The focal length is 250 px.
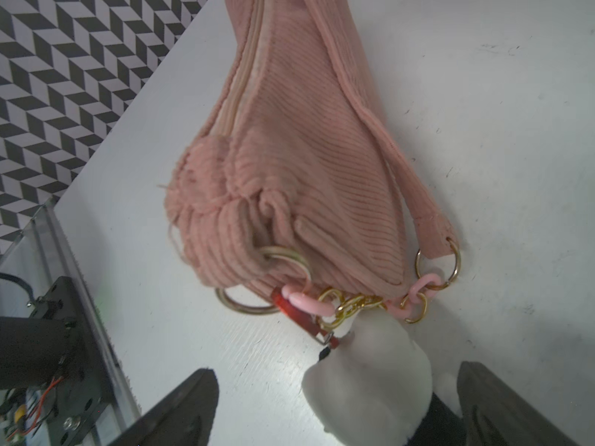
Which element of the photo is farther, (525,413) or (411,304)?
(411,304)

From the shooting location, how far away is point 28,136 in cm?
43.0

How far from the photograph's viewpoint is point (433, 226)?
0.505 ft

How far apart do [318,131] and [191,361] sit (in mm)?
206

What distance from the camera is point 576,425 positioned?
10.6 centimetres

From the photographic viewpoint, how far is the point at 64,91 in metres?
0.43

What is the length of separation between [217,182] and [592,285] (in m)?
0.19

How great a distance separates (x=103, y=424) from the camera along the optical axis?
236 mm

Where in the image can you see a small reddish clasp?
[304, 320]

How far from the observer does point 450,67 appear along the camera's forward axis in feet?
0.67

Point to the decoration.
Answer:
[366,381]

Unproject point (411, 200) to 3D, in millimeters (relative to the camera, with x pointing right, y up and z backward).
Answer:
(73, 13, -154)

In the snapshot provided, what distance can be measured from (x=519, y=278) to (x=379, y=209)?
95mm

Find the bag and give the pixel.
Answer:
(293, 155)

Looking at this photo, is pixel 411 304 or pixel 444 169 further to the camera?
pixel 444 169

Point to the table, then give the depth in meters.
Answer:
(524, 155), 0.157 meters

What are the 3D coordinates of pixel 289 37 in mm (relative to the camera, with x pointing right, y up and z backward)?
(-4, 92, -137)

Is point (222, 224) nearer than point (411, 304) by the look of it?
Yes

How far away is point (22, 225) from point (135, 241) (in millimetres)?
319

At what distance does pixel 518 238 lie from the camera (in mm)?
142

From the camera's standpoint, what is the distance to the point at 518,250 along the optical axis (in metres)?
0.14
